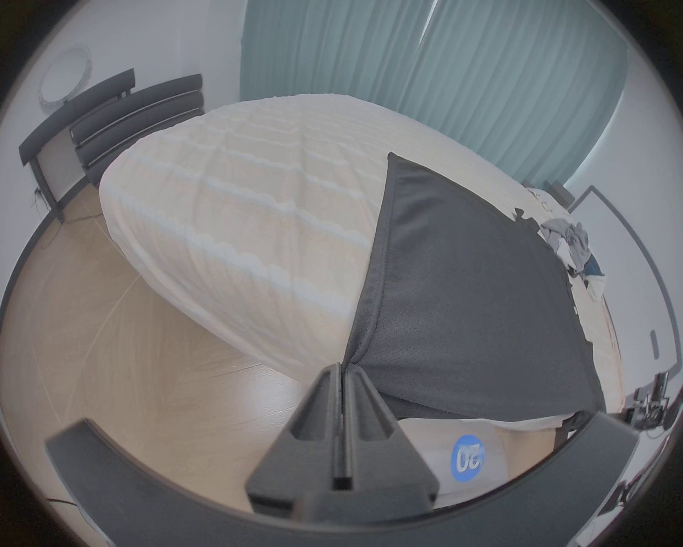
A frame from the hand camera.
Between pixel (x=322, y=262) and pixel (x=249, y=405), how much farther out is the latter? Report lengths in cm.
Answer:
23.2 cm.
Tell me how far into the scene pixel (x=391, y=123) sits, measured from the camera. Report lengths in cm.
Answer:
61.3 cm.
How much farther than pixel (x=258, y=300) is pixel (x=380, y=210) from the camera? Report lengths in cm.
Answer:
It's 6.4 cm farther away.
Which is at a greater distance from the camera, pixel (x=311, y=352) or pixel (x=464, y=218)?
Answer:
Pixel (x=464, y=218) is deeper.
